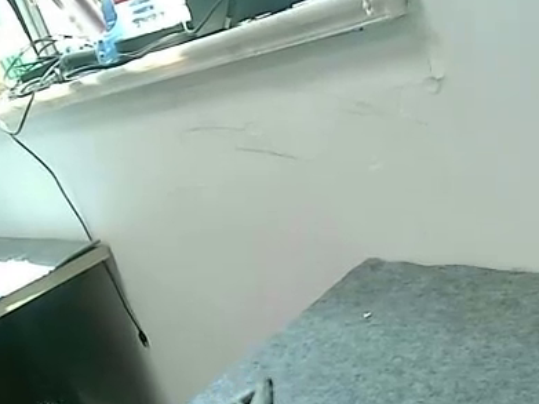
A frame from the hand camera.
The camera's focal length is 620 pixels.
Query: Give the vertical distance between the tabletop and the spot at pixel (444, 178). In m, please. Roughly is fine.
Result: 0.09 meters
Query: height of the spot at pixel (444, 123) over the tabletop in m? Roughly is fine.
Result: 0.14 meters
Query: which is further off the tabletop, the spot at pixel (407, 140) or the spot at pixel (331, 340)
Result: The spot at pixel (407, 140)
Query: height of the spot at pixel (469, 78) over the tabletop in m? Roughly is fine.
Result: 0.18 meters
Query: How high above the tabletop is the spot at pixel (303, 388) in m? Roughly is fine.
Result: 0.00 meters
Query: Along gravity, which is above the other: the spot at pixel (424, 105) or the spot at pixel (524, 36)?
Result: The spot at pixel (524, 36)
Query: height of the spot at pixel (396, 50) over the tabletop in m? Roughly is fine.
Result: 0.21 meters
